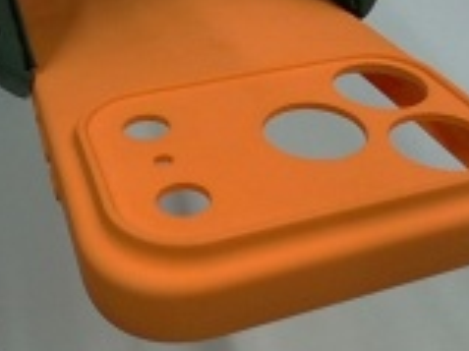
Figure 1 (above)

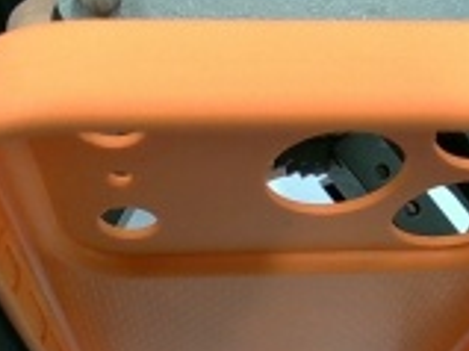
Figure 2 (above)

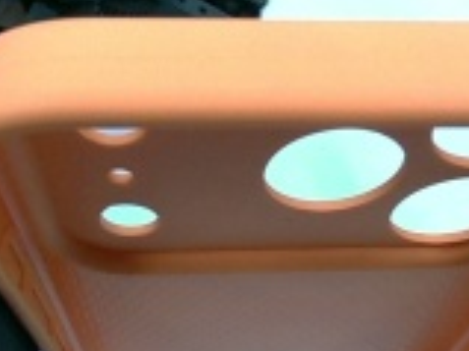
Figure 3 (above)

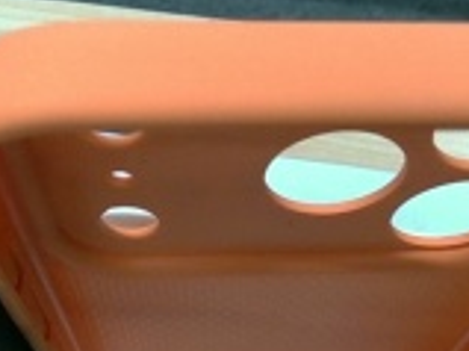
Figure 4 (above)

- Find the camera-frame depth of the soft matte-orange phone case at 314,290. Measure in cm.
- It's about 8.3 centimetres away.
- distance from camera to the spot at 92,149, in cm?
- Around 6.1 centimetres.
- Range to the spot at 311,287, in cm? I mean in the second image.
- Around 8.2 centimetres.
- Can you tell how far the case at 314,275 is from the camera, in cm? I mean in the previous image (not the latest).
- The camera is 8.1 centimetres from the case at 314,275.
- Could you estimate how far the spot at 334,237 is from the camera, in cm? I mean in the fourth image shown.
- I'd say 7.6 centimetres.
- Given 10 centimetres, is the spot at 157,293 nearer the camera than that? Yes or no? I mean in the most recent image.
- Yes
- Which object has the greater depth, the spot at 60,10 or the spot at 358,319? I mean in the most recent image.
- The spot at 60,10 lies farther out.
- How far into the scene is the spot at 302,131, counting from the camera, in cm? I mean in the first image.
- About 27.9 centimetres from the camera.
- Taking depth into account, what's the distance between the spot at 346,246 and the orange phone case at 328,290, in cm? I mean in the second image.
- About 0.9 centimetres.
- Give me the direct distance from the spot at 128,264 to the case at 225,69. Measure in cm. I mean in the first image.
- Straight line: 5.6 centimetres.
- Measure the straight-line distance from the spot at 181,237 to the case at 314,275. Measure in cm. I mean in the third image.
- My estimate is 1.8 centimetres.
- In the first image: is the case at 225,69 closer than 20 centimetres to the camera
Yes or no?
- Yes
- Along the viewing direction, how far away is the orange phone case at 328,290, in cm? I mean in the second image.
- I'd estimate 8.2 centimetres.
